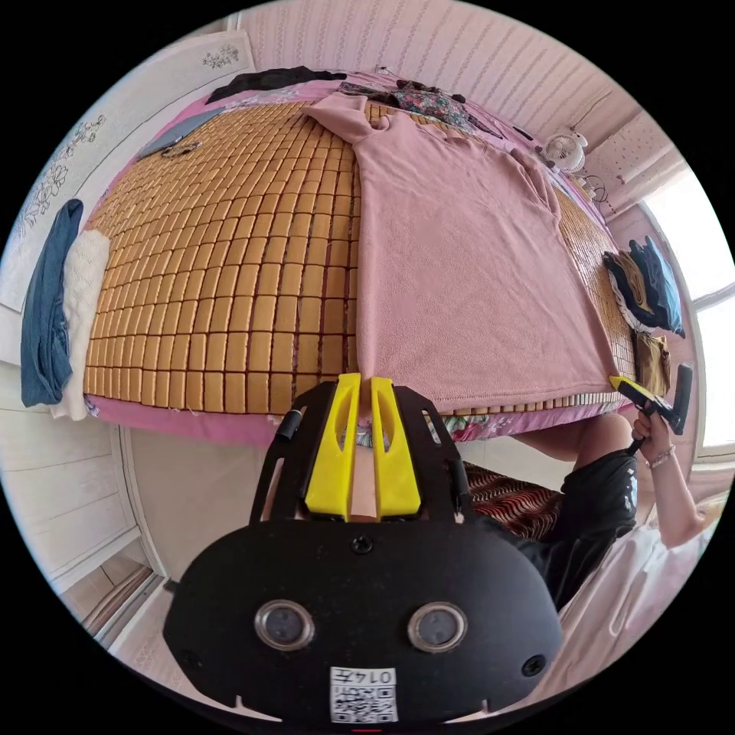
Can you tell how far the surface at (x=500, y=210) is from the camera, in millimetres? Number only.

318

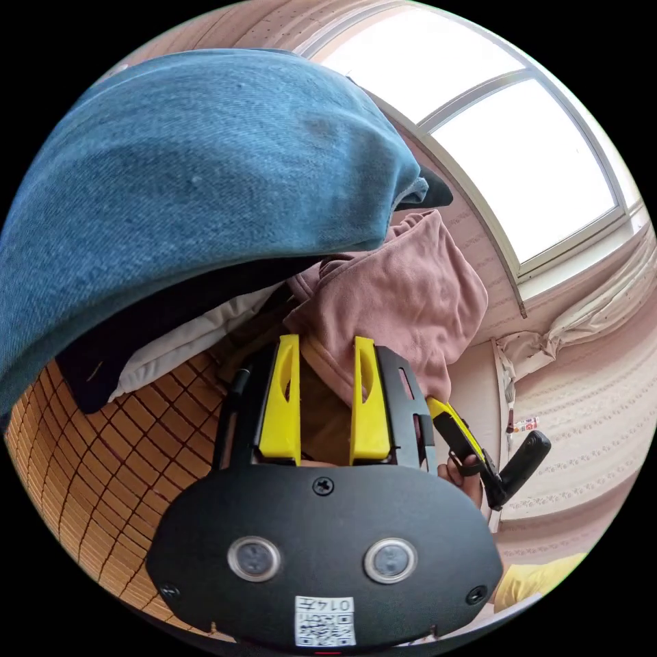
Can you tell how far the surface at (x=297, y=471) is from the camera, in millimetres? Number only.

50

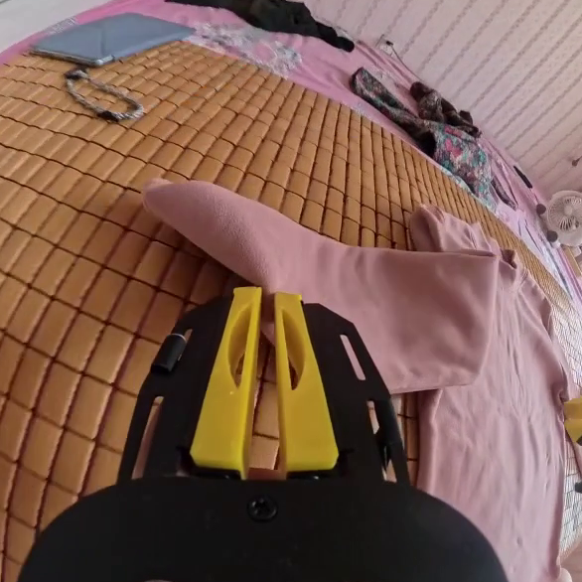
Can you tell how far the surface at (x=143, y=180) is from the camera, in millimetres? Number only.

253

